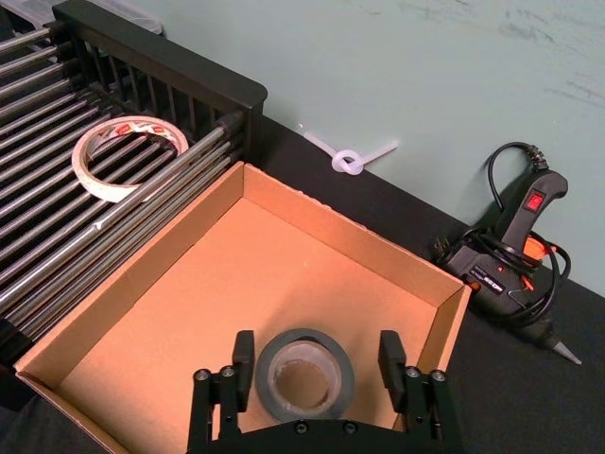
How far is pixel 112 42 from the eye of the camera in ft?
1.00

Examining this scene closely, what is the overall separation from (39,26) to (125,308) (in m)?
0.33

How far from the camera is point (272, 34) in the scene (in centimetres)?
33.6

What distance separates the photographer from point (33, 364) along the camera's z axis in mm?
196

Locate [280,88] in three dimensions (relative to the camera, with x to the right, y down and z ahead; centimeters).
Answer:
(-2.5, -14.4, 37.1)

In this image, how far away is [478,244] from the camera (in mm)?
273

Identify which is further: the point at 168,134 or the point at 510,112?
the point at 168,134

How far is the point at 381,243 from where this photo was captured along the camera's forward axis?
278 millimetres

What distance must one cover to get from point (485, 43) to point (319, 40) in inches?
5.21

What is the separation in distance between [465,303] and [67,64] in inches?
15.87

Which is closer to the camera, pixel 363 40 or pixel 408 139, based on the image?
pixel 363 40

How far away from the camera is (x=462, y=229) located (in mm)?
339

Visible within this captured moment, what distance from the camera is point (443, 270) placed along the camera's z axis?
28.1 centimetres

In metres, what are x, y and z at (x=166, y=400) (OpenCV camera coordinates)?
(-0.084, 0.102, 0.225)

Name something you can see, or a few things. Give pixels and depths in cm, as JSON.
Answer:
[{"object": "silver tape", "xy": [304, 375], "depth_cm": 24.6}, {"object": "brown box", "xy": [321, 213], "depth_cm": 29.1}]

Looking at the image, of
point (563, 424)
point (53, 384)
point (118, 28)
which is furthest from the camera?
point (118, 28)

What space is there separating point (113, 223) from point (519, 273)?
0.889 feet

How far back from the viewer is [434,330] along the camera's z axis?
10.61 inches
